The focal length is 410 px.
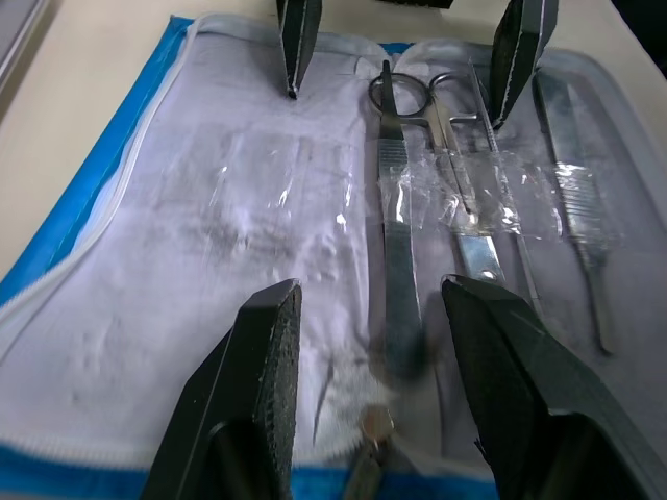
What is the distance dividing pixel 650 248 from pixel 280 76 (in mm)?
139

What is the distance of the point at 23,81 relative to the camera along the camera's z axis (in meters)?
0.151

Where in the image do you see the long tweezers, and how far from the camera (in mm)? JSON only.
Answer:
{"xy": [398, 267], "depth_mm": 114}

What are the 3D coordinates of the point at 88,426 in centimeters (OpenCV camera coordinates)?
(-5.2, 3.8, 8.5)

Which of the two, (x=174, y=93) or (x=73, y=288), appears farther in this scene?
(x=174, y=93)

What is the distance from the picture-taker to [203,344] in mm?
99

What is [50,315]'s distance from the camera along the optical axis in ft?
0.317

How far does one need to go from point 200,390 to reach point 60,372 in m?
0.049

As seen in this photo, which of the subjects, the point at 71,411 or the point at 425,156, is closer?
the point at 71,411

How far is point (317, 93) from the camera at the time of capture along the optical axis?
0.154 metres

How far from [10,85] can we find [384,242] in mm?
150

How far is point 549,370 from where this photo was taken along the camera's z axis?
61mm

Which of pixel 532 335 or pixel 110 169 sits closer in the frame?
pixel 532 335

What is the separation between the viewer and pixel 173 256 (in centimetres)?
11.1

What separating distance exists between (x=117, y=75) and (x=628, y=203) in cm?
19.0

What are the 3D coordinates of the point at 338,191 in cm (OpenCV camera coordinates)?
(0.1, -1.8, 12.7)

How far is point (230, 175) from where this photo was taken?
0.127 meters

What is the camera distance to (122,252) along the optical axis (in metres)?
0.109
